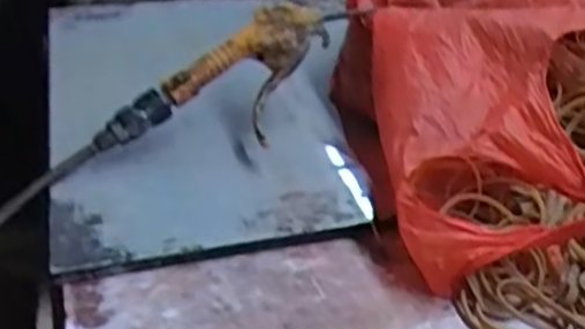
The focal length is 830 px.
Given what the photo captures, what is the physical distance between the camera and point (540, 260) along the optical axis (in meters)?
0.51

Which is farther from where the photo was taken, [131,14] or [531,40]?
[131,14]

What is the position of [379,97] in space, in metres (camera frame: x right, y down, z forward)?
(0.064, -0.049, 0.606)

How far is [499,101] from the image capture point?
1.878 ft

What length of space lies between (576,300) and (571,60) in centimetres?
22.8

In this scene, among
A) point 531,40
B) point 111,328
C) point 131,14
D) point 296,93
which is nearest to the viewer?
point 111,328

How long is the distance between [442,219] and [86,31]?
0.46 m

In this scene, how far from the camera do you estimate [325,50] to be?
2.246ft

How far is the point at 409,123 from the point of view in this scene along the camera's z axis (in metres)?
0.56

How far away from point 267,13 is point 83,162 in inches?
7.16

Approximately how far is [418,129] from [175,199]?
0.18 meters

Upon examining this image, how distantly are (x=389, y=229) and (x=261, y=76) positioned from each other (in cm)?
17.3

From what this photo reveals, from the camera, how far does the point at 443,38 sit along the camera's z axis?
605 mm

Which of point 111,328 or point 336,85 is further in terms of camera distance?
point 336,85

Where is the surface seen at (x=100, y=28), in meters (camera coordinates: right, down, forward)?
(-0.180, -0.129, 0.828)

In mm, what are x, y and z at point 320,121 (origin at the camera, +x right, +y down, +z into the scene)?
(25, -38, 729)

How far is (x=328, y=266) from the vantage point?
552 millimetres

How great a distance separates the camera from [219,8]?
898mm

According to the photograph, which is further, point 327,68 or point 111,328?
point 327,68

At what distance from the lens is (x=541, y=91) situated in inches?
21.80

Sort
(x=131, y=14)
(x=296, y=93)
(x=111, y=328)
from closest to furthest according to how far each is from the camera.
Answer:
(x=111, y=328), (x=296, y=93), (x=131, y=14)

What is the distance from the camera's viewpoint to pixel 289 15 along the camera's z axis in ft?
2.19

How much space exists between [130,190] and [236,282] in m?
0.12
